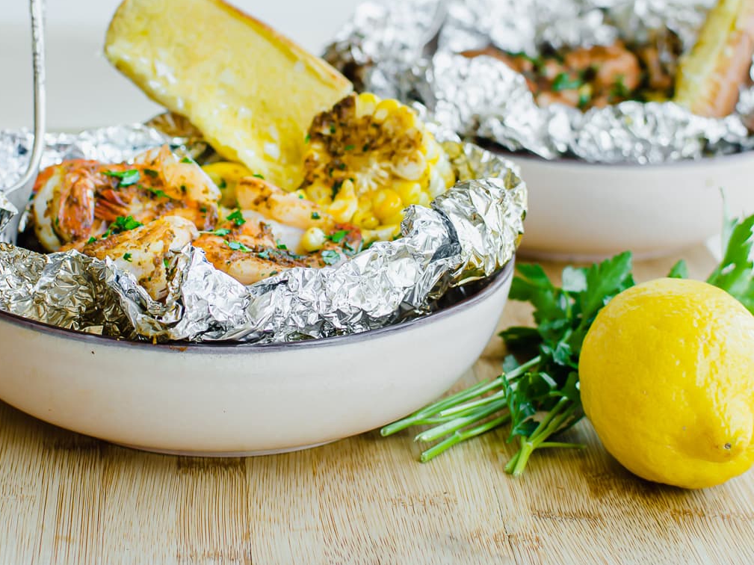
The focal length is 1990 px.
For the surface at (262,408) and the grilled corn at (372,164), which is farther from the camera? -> The grilled corn at (372,164)
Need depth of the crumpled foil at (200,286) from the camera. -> 57.3 cm
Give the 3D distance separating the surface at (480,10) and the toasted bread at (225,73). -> 20.9 cm
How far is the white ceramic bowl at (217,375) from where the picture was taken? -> 57.1 cm
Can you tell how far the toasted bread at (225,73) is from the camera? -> 74.0 cm
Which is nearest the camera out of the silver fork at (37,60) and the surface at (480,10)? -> The silver fork at (37,60)
